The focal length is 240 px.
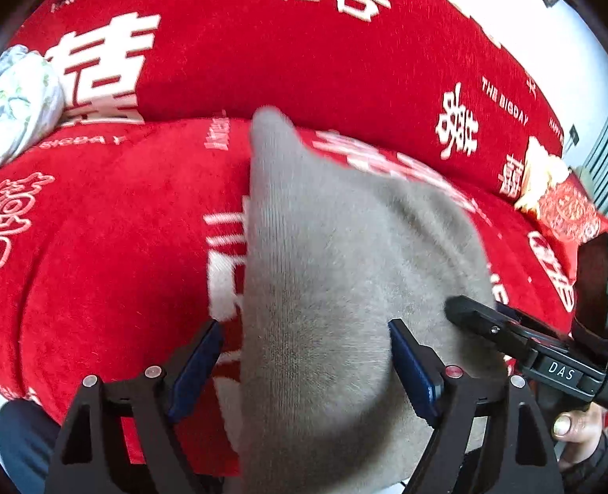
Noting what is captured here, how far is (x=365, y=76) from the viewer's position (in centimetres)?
39.6

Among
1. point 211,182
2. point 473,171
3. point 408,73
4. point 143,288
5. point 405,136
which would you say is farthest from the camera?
point 473,171

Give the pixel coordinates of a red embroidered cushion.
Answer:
(565, 212)

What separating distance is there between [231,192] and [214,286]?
0.106 metres

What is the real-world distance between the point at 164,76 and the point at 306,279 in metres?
0.496

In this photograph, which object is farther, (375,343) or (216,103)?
(216,103)

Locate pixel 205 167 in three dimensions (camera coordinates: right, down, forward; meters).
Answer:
(-0.114, -0.094, 0.257)

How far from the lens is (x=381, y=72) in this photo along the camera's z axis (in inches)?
15.46

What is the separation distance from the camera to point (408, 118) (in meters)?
0.463

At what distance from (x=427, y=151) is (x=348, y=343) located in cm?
59.5

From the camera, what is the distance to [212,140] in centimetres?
32.3

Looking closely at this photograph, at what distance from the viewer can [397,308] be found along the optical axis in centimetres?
12.7

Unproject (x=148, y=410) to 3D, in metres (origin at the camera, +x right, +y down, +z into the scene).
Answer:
(-0.047, 0.049, 0.050)

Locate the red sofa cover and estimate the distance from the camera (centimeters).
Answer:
(104, 263), 14.6 centimeters

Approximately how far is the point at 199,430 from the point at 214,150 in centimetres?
31.2

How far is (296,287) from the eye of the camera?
10.4cm

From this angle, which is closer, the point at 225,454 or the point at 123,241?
the point at 225,454

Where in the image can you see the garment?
(333, 303)

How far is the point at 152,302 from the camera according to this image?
0.466 feet

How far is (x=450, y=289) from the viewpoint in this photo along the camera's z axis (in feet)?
0.485
